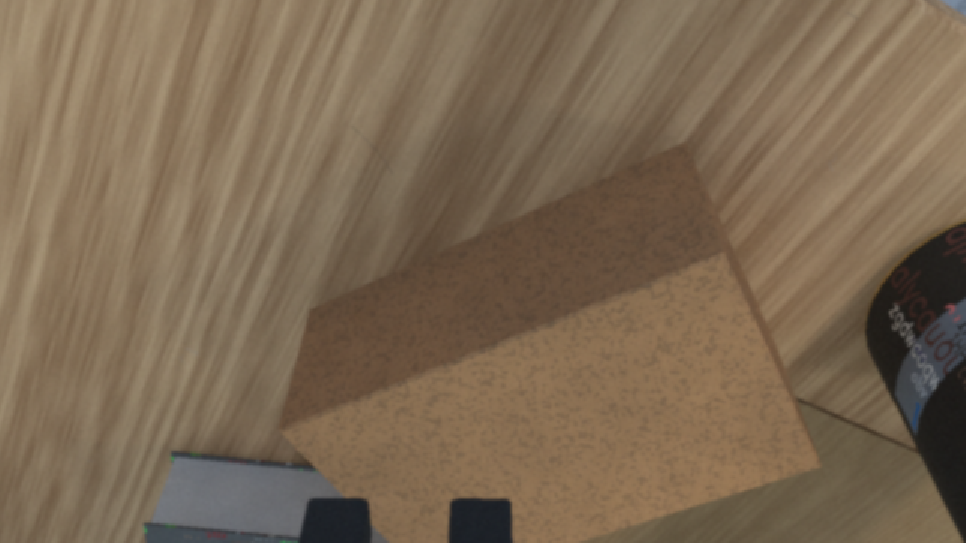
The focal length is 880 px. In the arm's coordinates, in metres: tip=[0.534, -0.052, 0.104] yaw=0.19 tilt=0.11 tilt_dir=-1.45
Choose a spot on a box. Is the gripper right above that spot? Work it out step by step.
Box: pixel (552, 374)
Where the gripper would land: (454, 58)
Offset right in the picture: about 0.026 m
Offset up in the picture: about -0.061 m
Picture right, in the arm's axes = (cos(yaw), sin(yaw)) = (cos(0.19), sin(0.19)) = (0.982, 0.189)
Picture up, in the arm's axes = (-sin(yaw), cos(yaw)) = (-0.189, 0.982)
Move = offset right * picture right + offset up * picture up = 0.026 * (0.982, 0.189) + (-0.061) * (-0.189, 0.982) = (0.037, -0.055) m
Target = tip + move = (0.534, -0.052) + (0.037, -0.055) = (0.571, -0.107) m
Length of the move = sqrt(0.037^2 + (-0.055)^2) = 0.066 m
Lined up (within 0.02 m)? 0.066 >= 0.02, so no
